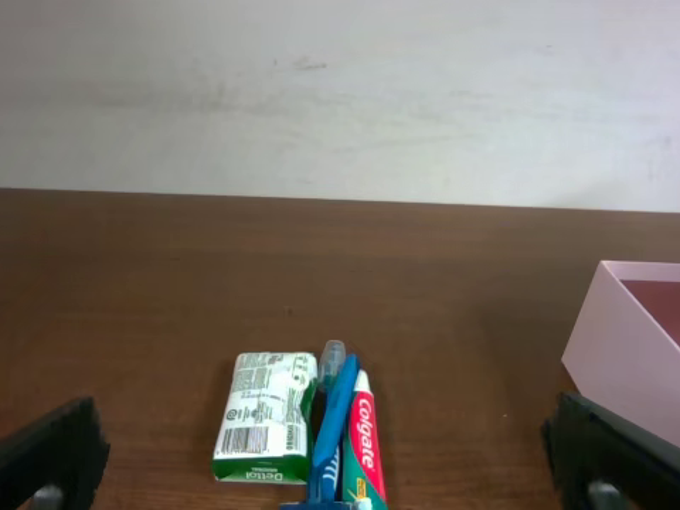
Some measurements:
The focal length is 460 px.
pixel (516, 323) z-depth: 40.6cm
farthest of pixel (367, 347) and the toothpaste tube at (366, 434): Pixel (367, 347)
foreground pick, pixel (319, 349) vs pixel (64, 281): Pixel (319, 349)
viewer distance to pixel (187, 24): 52.3cm
